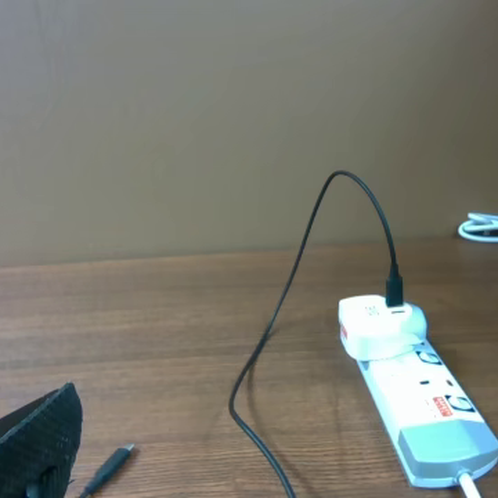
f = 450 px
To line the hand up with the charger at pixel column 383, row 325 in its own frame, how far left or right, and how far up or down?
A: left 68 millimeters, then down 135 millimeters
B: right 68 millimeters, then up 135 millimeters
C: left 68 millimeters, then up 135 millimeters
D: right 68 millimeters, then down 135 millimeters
D

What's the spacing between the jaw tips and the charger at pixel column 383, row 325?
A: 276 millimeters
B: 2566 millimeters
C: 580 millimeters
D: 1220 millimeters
A

